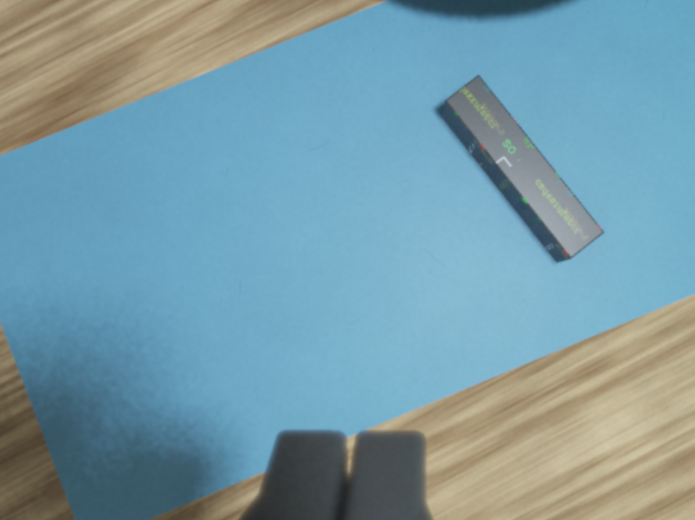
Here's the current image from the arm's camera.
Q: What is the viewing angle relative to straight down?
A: Around 5 deg.
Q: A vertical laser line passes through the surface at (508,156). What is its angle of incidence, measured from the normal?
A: Around 0 deg.
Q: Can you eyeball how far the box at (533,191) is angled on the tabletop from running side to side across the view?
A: Around 52 deg.
